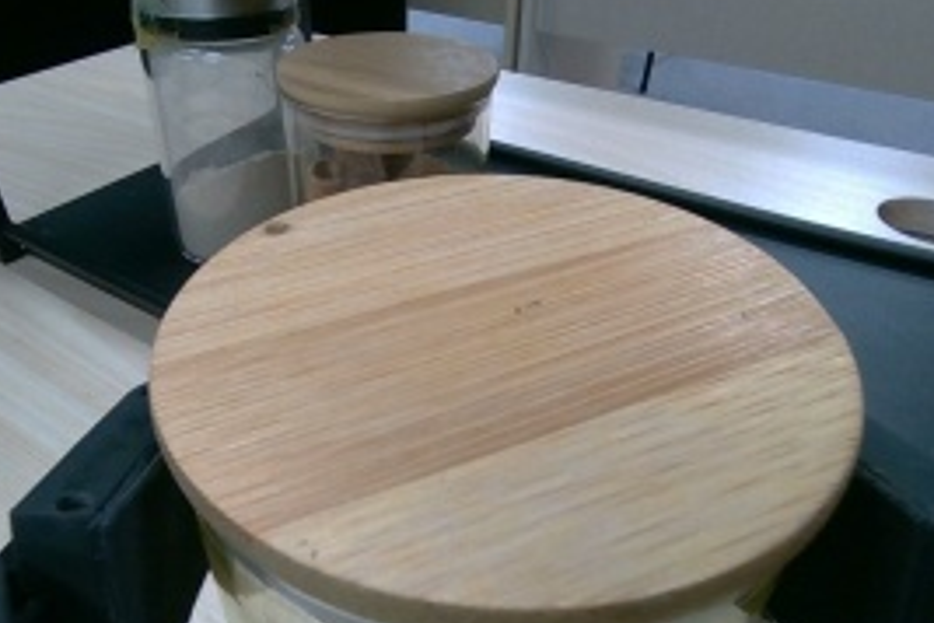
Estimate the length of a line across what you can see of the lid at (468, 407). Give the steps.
Actual span ~ 7.0 cm
Edge pixels: (155, 407), (858, 407)
Apparent span = 858 - 155 = 703 px
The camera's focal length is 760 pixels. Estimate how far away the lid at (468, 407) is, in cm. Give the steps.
Distance = focal length * actual span / apparent span = 760 * 7.0 / 703 = 7.6 cm
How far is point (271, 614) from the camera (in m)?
0.071
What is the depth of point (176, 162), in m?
0.315
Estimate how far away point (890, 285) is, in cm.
34.2
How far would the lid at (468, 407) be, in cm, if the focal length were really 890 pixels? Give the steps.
Distance = focal length * actual span / apparent span = 890 * 7.0 / 703 = 8.9 cm
